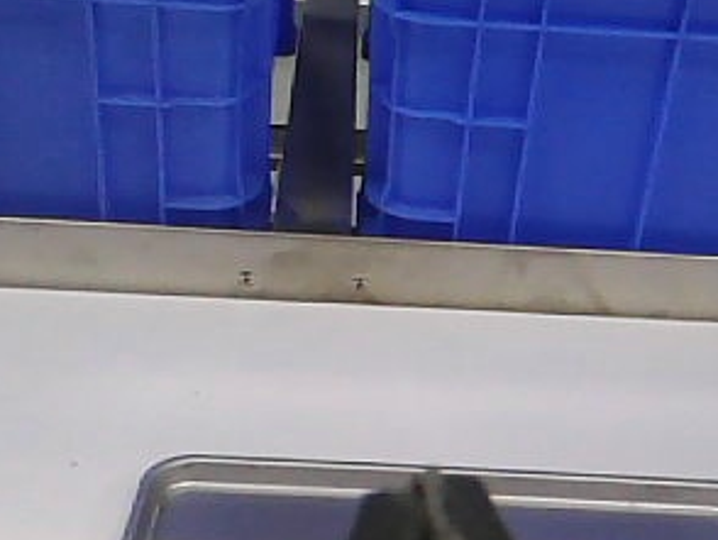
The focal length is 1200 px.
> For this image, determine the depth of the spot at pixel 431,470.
About 46.8 cm
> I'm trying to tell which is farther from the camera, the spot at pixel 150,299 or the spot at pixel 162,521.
The spot at pixel 150,299
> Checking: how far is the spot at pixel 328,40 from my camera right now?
About 82.1 cm
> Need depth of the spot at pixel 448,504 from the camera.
About 10.8 cm
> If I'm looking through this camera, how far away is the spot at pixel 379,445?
About 49.3 cm
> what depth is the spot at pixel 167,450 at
About 48.1 cm
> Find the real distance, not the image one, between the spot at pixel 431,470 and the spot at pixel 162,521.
About 10.4 cm
